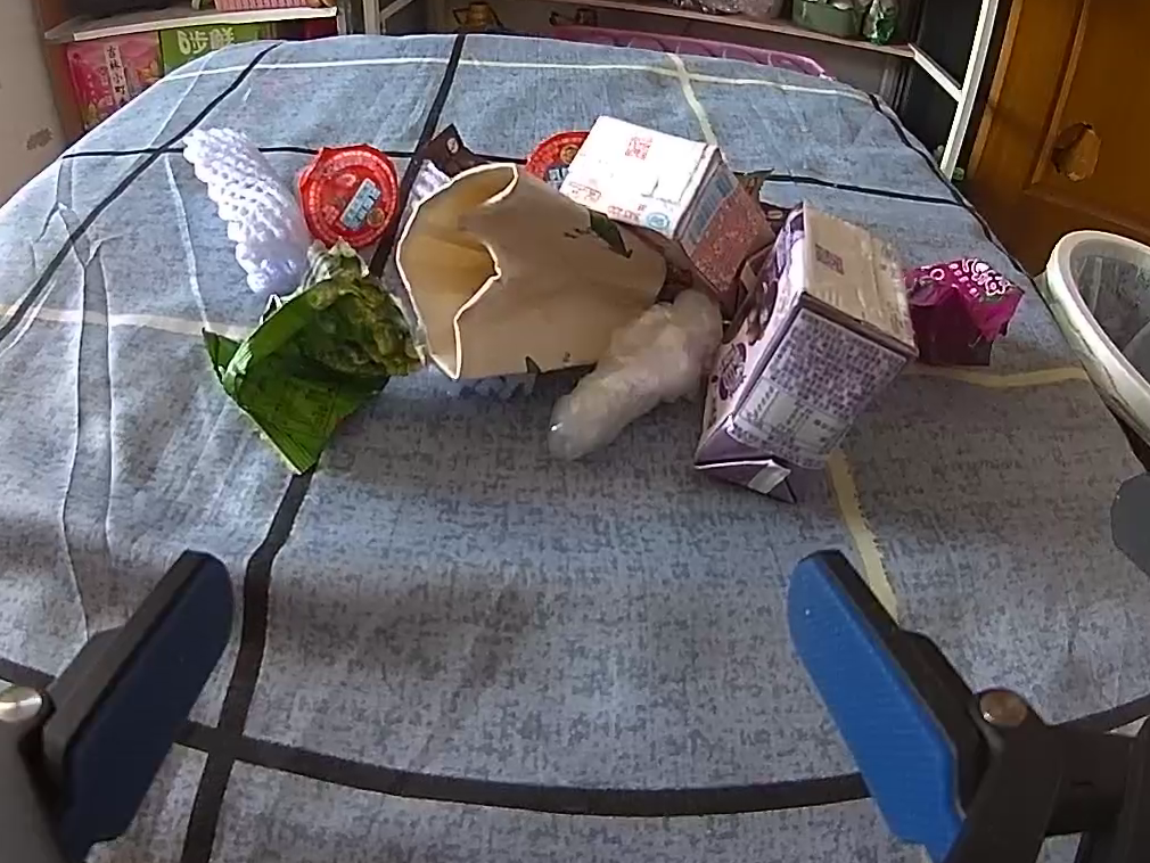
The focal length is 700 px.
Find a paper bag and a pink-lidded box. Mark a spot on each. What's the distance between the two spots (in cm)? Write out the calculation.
Paper bag: at (514, 277), depth ≈ 21.2 cm
Pink-lidded box: at (659, 183), depth ≈ 21.4 cm
Difference across the image ≈ 5.5 cm
Depth difference = 21.4 − 21.2 = 0.2 cm
Straight-line distance = √(difference across the image² + depth difference²) = √(5.5² + 0.2²) = 5.5 cm
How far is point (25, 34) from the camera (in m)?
1.049
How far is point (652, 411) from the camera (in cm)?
22.8
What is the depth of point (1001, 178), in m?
1.098
